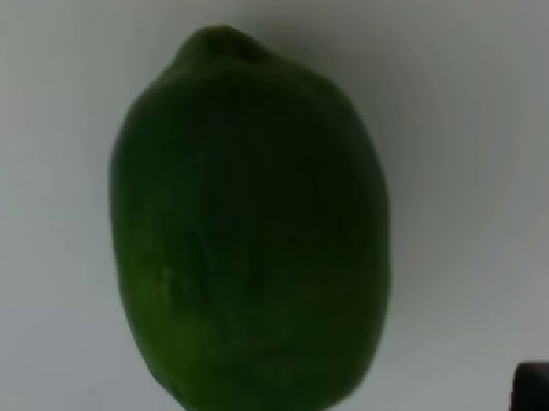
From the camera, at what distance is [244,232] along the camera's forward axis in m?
0.16

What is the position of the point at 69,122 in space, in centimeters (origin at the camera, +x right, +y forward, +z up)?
(-5.6, 22.2, 2.3)

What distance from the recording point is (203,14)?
21.5 cm

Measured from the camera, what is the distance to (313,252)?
0.17 metres

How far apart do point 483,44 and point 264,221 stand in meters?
0.09

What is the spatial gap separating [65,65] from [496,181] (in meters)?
0.12

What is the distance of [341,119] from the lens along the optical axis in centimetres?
18.4

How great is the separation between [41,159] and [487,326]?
13.2 cm

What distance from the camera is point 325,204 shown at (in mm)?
167

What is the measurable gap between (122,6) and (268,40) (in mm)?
39

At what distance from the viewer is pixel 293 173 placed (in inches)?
6.55

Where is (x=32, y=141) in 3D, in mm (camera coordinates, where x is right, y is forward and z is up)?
(-67, 224, 18)

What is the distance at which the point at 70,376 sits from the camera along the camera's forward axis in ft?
0.80

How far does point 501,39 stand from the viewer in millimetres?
216

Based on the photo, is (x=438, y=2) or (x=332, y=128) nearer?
(x=332, y=128)

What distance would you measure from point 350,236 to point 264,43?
0.07 m

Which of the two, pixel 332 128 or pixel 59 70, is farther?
pixel 59 70

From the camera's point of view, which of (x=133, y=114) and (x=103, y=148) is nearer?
(x=133, y=114)

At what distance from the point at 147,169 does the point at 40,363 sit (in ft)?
0.32

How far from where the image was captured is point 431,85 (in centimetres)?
21.9

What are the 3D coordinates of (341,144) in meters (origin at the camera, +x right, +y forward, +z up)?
(0.014, 0.175, 0.013)
